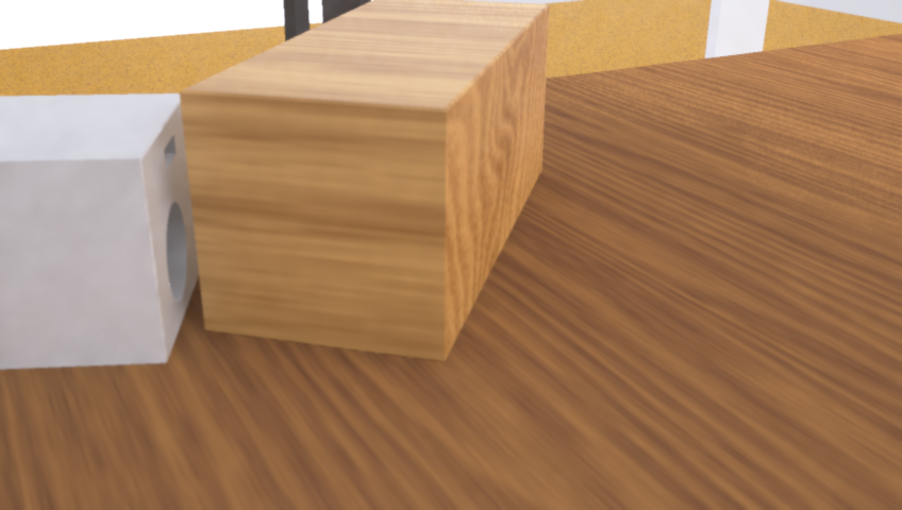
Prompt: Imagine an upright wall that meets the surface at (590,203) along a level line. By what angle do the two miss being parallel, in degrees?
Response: 90

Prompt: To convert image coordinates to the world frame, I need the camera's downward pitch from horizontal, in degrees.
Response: 24

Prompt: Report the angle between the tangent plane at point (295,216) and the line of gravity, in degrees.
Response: 0

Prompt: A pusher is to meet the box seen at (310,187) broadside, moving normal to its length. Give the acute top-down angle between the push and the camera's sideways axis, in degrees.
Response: 14

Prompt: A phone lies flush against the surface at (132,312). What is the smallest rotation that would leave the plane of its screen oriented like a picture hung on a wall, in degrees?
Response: 0

